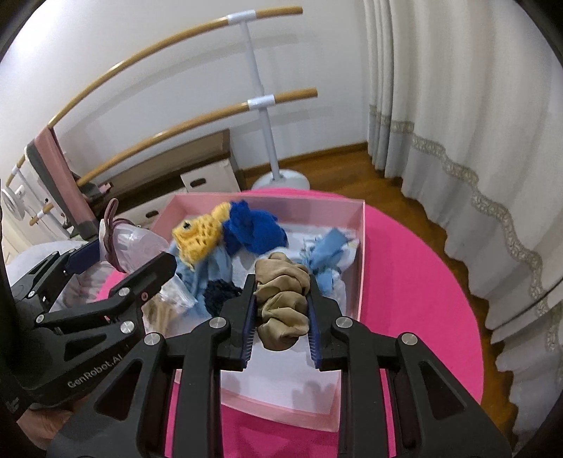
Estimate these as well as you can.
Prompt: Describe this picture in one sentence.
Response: A black gripper holds a bunched-up piece of tan fabric above an open box containing several colorful fabric items.

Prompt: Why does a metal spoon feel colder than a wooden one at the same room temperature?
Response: Metal conducts heat away from your hand faster than wood does.

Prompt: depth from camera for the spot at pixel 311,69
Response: It's about 1.181 metres away.

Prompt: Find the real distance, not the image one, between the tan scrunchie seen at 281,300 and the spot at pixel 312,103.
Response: 1.614 metres

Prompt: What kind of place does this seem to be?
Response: Indoors, in a room

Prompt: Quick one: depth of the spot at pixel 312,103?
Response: It's about 1.383 metres away.

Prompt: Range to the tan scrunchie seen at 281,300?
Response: Estimated at 0.089 metres.

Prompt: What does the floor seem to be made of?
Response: The floor looks like it is made of wood.

